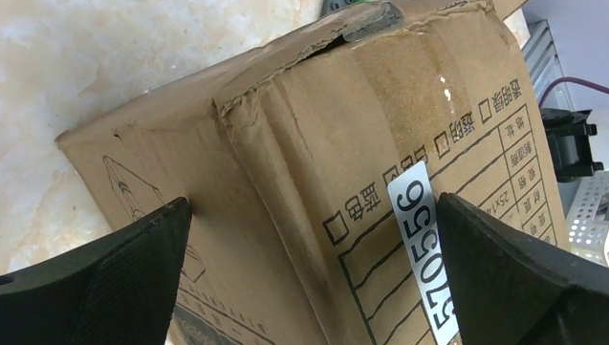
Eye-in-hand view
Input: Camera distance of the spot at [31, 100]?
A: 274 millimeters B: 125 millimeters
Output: A: 274 millimeters
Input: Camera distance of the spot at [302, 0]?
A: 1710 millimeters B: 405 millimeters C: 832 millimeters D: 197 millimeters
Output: B: 405 millimeters
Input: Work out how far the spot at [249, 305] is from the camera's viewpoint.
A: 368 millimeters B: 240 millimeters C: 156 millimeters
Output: C: 156 millimeters
